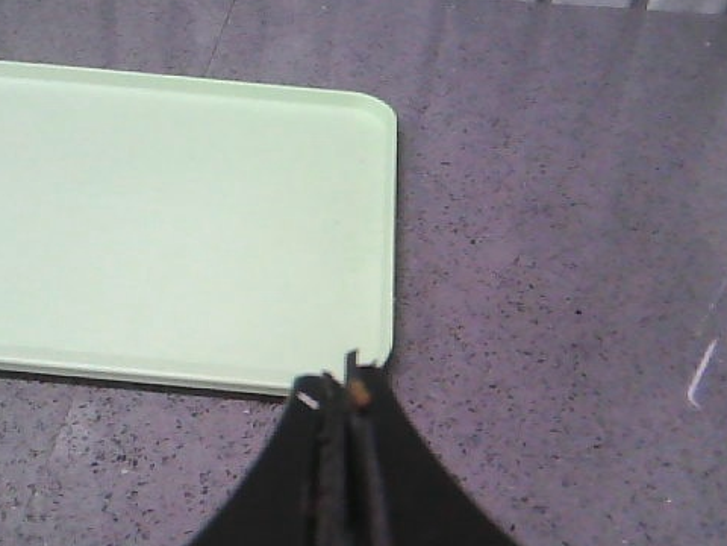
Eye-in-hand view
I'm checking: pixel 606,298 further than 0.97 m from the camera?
no

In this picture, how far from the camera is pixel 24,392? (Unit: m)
~0.324 m

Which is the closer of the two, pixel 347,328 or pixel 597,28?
pixel 347,328

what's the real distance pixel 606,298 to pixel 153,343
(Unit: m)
~0.229 m

